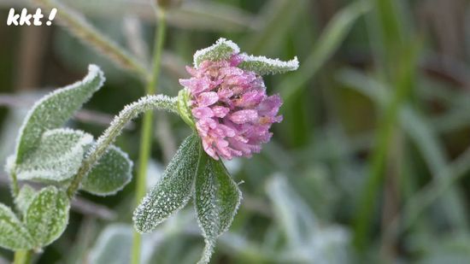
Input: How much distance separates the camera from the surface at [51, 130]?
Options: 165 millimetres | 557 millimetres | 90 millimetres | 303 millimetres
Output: 303 millimetres
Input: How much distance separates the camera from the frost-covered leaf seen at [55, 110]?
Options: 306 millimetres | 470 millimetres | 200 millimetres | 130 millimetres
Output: 306 millimetres
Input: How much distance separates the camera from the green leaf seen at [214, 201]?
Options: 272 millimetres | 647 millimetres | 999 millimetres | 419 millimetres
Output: 272 millimetres
